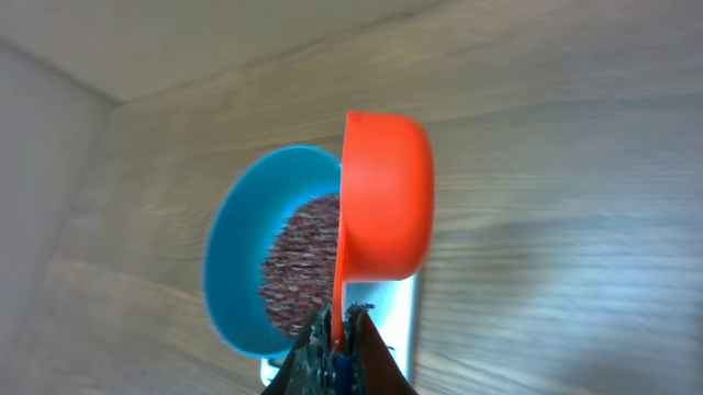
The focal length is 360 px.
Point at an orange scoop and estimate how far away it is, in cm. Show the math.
Position in the image: (387, 193)
Edge pixels: (340, 230), (430, 236)
Size in the image = √((430 - 340)² + (236 - 230)²) = 90 px
Actual size ≈ 2.9 cm
Distance = focal length × actual size / size in the image = 360 × 2.9 / 90 = 11.6 cm
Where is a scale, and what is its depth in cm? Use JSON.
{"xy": [389, 295], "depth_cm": 29.9}
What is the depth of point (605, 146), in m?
0.270
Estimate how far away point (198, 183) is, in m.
0.560
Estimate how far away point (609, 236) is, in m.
0.250
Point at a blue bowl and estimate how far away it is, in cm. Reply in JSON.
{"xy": [297, 173], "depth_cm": 34.2}
